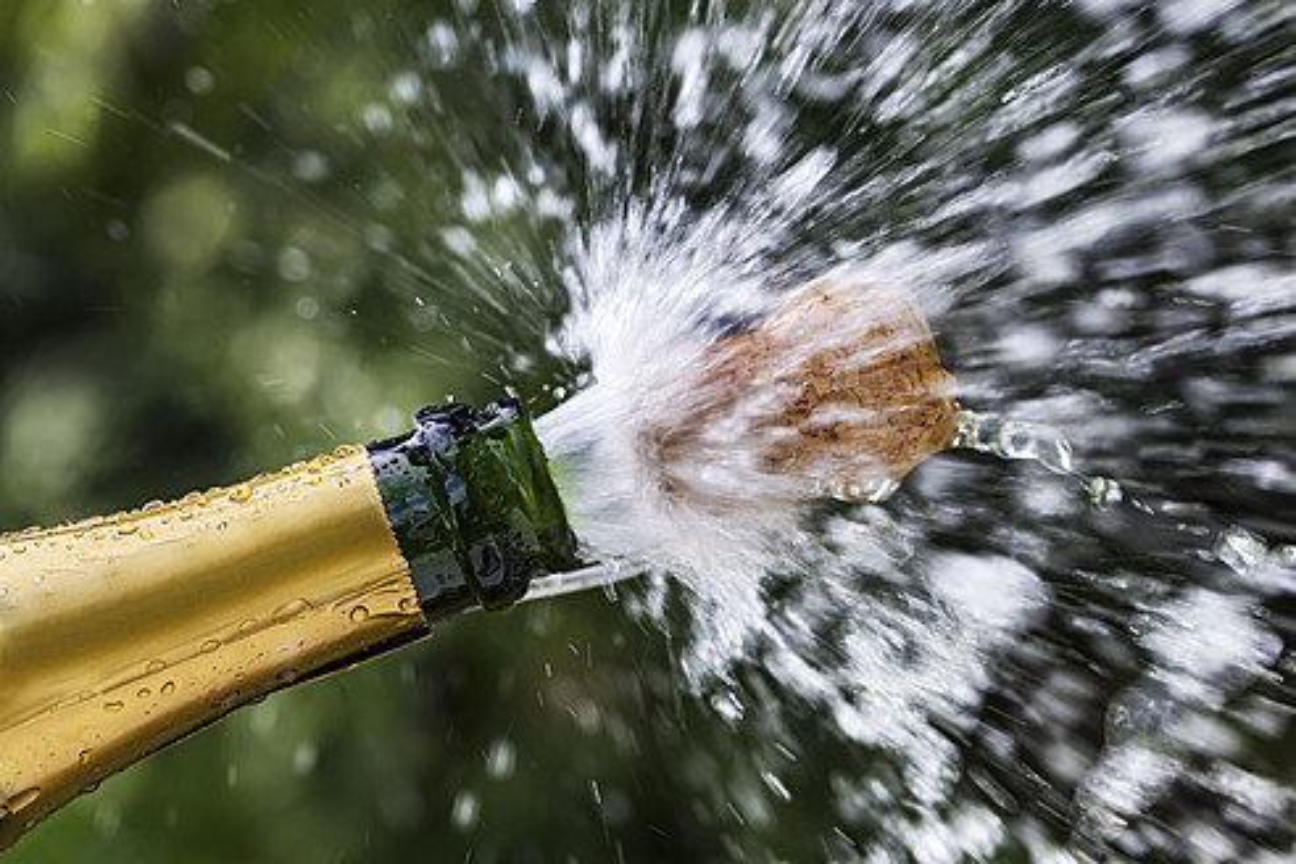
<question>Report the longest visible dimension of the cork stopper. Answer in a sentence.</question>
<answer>I'd guess 4.3 cm.</answer>
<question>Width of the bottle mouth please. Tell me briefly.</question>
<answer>Probably around 2.9 cm.</answer>
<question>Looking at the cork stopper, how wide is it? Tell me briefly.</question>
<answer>2.9 cm or so.</answer>
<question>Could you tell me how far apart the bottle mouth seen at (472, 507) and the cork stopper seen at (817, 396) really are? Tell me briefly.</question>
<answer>Straight line: 5.1 cm.</answer>
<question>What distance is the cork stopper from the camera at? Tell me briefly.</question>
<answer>24.7 cm.</answer>
